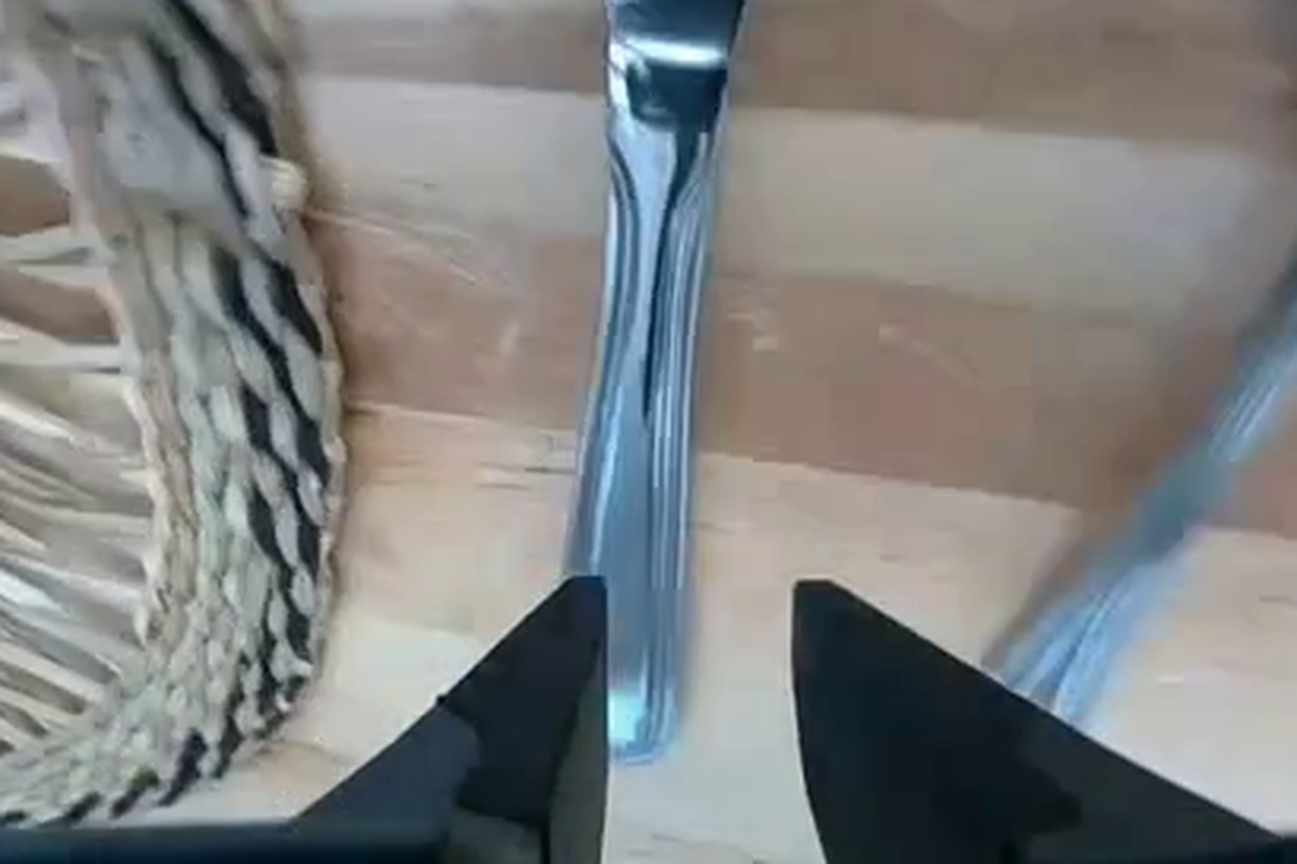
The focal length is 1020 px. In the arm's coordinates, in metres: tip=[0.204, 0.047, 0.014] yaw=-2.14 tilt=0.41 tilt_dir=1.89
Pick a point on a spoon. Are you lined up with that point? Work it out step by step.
Spoon: pixel (1260, 400)
Where the gripper would land: (764, 486)
Offset right in the image ≈ 0.049 m
Offset up in the image ≈ 0.022 m
Image right, in the arm's axes = (cos(yaw), sin(yaw)) = (cos(-2.14), sin(-2.14)) = (-0.539, -0.842)
Image up, in the arm's axes = (-sin(yaw), cos(yaw)) = (0.842, -0.539)
Move = offset right × image right + offset up × image up = 0.049 × (-0.539, -0.842) + 0.022 × (0.842, -0.539) = (-0.008, -0.053) m
Goal = tip + move = (0.204, 0.047) + (-0.008, -0.053) = (0.196, -0.006) m
Length of the move = √((-0.008)² + (-0.053)²) = 0.054 m
Lined up (within 0.02 m)? 0.054 ≥ 0.02, so no
